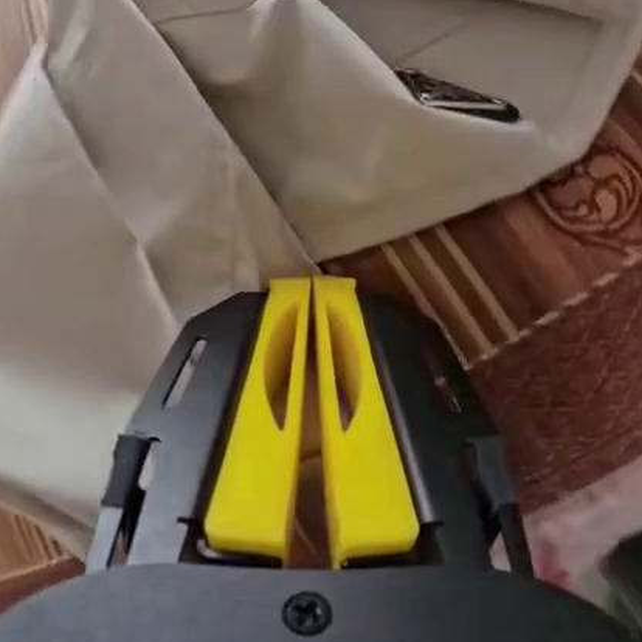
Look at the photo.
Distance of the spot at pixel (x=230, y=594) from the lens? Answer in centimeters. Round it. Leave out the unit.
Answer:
5
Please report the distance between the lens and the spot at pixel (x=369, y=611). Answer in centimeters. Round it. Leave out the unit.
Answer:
5
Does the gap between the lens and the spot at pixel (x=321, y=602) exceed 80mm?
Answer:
no
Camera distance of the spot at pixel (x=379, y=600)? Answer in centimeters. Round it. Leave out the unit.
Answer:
5
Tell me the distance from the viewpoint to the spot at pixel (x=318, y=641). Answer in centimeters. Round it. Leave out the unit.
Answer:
5
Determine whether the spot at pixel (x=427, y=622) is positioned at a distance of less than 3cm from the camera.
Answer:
no
